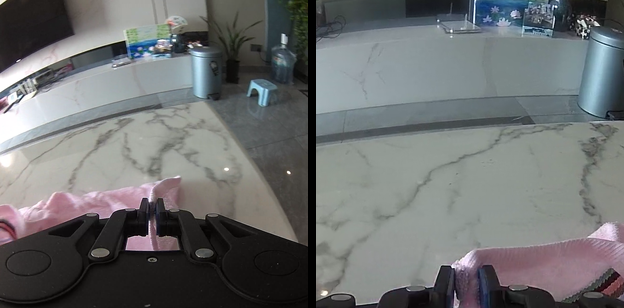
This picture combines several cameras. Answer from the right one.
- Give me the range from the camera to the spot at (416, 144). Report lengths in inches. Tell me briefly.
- Along the camera's viewing axis, the spot at (416, 144) is 19.0 in out.
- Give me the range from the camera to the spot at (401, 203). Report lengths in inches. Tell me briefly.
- Along the camera's viewing axis, the spot at (401, 203) is 14.9 in out.
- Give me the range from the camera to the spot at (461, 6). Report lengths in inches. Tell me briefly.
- Along the camera's viewing axis, the spot at (461, 6) is 60.1 in out.
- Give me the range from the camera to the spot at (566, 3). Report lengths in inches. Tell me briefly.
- Along the camera's viewing axis, the spot at (566, 3) is 58.6 in out.
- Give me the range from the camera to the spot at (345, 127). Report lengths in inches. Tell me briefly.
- Along the camera's viewing axis, the spot at (345, 127) is 49.3 in out.
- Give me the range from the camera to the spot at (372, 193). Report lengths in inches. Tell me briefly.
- Along the camera's viewing axis, the spot at (372, 193) is 15.4 in out.
